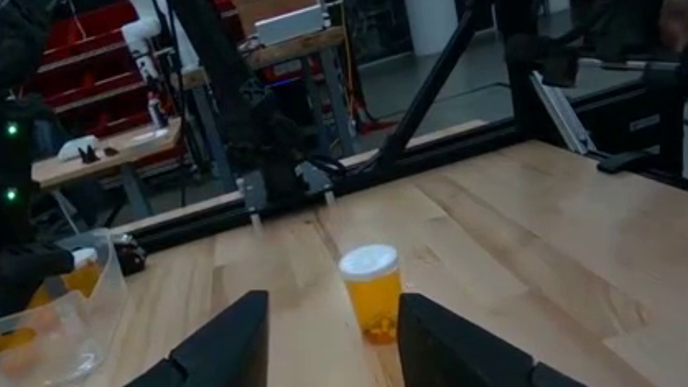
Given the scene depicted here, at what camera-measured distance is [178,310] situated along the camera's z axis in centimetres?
55.1

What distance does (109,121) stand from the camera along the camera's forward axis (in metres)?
3.74

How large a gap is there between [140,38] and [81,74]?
1.75m

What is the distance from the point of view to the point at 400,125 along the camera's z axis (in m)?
0.79

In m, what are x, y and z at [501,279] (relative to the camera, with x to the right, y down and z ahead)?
(0.135, 0.075, 0.470)

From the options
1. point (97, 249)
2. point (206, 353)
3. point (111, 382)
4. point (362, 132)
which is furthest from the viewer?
point (362, 132)

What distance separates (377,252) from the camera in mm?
410

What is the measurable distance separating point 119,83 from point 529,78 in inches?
137.87

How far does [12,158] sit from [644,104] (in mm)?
926

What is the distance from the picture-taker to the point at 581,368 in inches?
13.67

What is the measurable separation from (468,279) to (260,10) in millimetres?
2522

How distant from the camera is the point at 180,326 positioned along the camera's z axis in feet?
1.69

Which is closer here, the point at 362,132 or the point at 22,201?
the point at 22,201

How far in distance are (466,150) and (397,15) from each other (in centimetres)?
484.4

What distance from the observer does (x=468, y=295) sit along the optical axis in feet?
1.50

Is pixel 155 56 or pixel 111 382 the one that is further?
pixel 155 56

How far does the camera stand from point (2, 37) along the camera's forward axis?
17.43 inches

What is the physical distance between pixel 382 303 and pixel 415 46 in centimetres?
527.9

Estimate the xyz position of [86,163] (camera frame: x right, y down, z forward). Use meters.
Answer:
(-1.094, -0.127, 2.181)

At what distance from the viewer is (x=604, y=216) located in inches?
21.27

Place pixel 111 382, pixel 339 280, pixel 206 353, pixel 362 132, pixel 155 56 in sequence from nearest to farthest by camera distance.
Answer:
pixel 206 353, pixel 111 382, pixel 339 280, pixel 155 56, pixel 362 132

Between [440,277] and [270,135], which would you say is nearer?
[440,277]

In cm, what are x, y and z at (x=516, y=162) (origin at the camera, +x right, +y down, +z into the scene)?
(23.0, -4.1, 74.6)
